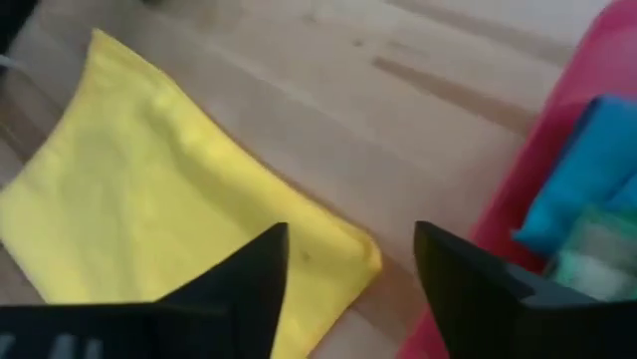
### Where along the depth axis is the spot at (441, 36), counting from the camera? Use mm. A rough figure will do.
Approx. 204 mm.

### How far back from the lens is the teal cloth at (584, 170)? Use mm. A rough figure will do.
Approx. 145 mm.

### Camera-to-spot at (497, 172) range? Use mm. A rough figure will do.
Approx. 178 mm.

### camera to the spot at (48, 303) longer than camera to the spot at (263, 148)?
Yes.

